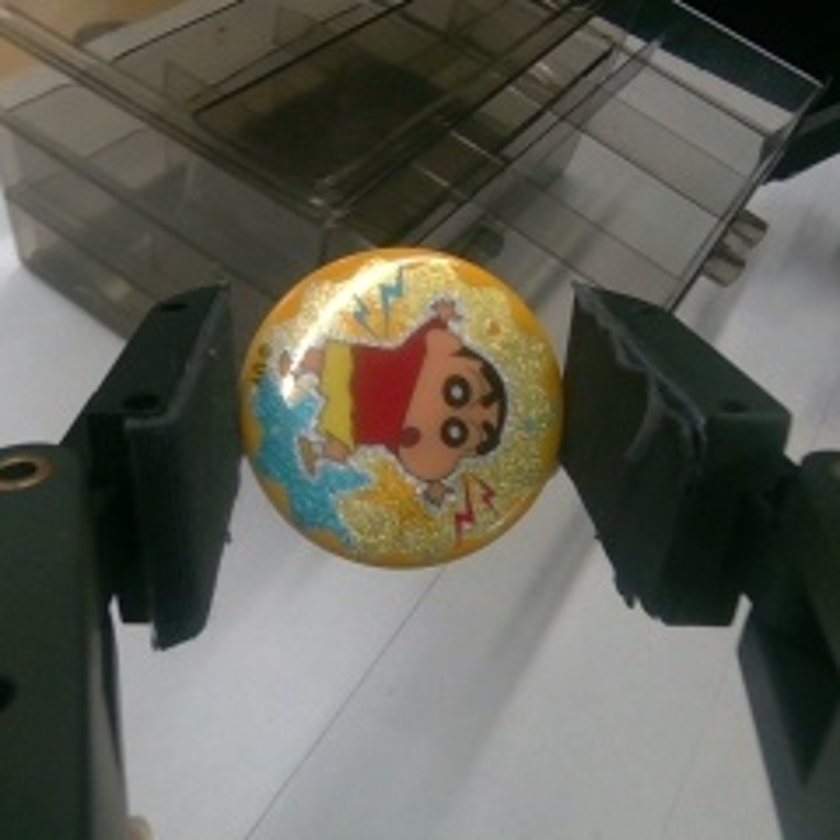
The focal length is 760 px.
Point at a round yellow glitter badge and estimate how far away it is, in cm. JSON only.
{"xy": [400, 407], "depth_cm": 9.0}
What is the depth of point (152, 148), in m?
0.201
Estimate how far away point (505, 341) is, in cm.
9.2
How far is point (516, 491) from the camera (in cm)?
9.2
